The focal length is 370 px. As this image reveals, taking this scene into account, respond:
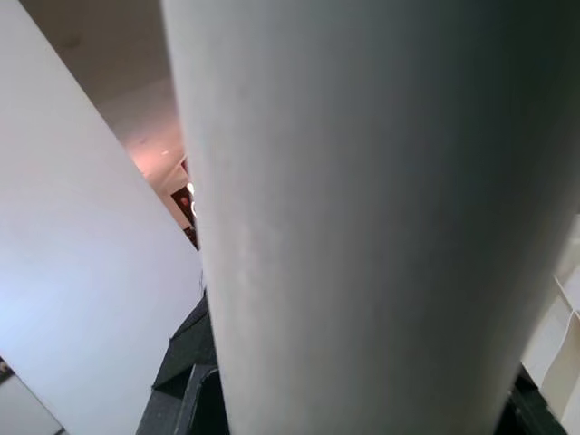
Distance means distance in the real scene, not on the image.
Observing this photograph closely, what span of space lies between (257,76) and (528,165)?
0.112 ft

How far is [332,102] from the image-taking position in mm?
41

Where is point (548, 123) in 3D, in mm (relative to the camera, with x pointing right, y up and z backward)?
(30, 10, -43)

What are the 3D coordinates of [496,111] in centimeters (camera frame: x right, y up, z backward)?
(2.3, 1.1, -4.0)

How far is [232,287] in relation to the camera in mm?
56

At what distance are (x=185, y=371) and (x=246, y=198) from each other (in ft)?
0.12

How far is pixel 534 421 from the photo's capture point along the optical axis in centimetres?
6.0

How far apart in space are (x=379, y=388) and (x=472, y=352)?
0.01m

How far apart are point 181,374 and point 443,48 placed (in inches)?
2.46

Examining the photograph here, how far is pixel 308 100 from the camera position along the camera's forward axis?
4.2 cm

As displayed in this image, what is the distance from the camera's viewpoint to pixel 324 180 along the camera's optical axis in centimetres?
4.4

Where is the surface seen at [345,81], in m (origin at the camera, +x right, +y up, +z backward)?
(0.006, 0.014, -0.040)

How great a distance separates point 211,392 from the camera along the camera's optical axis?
63mm

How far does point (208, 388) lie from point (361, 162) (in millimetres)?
47

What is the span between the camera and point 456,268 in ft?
0.15

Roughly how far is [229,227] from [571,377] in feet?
1.24

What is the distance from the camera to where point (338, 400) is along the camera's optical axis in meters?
0.06

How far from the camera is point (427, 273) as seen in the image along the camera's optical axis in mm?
46
